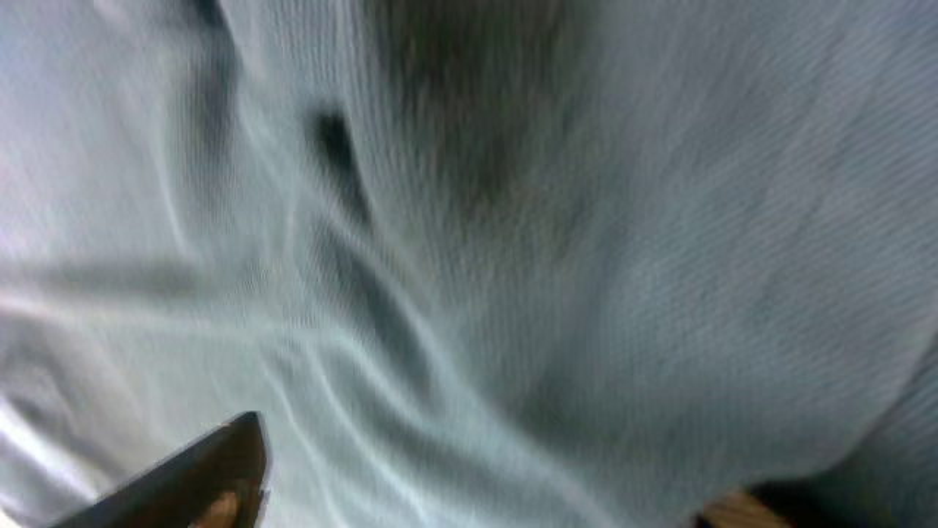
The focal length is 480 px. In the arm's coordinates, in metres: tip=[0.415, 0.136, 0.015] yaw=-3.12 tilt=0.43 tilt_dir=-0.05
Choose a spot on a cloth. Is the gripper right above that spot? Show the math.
Cloth: at (516, 236)
Going straight down, the gripper lands at: (507, 369)
Offset right in the image: about 0.002 m
Offset up in the image: about 0.034 m
Image right, in the arm's axes = (cos(yaw), sin(yaw)) = (cos(-3.12), sin(-3.12)) = (-1.000, -0.022)
Image up, in the arm's axes = (-sin(yaw), cos(yaw)) = (0.022, -1.000)
Move = offset right * image right + offset up * image up = 0.002 * (-1.000, -0.022) + 0.034 * (0.022, -1.000) = (-0.001, -0.034) m
New position = tip + move = (0.415, 0.136) + (-0.001, -0.034) = (0.414, 0.102) m
Distance to move = sqrt((-0.001)^2 + (-0.034)^2) = 0.034 m
Lined up (within 0.02 m)? 0.034 >= 0.02, so no
